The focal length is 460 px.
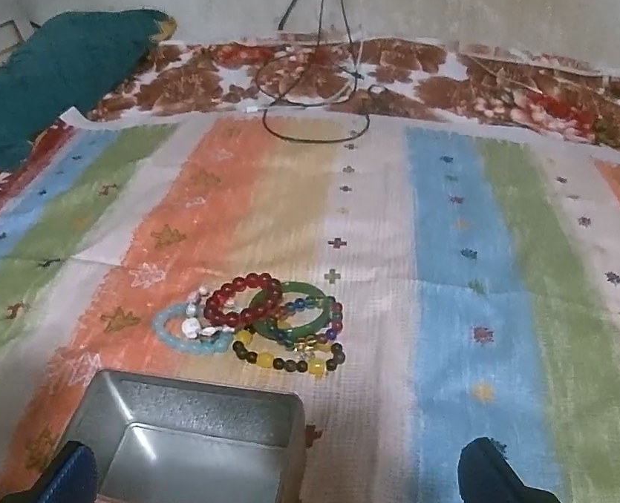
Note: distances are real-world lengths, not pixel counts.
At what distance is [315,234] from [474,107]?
0.511 meters

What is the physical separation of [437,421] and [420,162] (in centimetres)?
41.5

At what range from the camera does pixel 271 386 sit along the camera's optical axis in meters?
0.343

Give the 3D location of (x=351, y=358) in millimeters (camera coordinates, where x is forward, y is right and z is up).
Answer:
(361, 34, -86)

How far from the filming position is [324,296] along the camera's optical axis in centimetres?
42.0

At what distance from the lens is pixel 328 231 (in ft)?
1.641

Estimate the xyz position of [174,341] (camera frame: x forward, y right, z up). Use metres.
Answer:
(0.376, -0.117, -0.076)

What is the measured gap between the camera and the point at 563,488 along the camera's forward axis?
257mm

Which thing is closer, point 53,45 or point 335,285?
point 335,285

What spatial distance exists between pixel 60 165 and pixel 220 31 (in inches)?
22.90

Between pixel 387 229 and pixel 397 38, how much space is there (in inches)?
26.56

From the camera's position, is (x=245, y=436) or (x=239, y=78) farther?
(x=239, y=78)

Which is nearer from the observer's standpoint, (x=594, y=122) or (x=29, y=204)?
(x=29, y=204)

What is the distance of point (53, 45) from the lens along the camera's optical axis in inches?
34.15

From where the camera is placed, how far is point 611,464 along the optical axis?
0.268 m

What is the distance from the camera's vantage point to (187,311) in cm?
40.5

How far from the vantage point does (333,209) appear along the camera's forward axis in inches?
21.15
